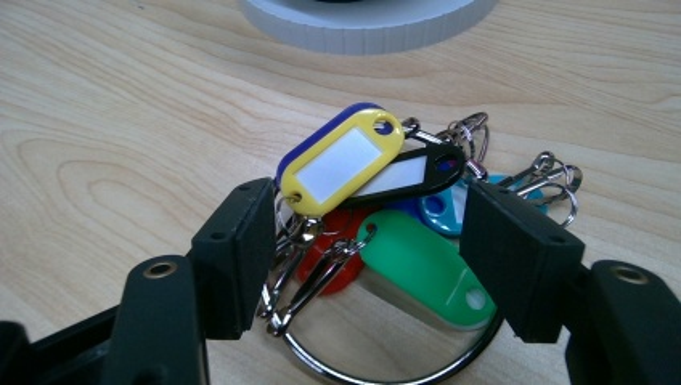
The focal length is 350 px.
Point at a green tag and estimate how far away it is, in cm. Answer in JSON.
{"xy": [407, 252], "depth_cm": 11.2}
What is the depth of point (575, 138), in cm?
14.4
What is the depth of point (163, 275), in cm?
6.2
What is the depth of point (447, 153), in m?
0.118
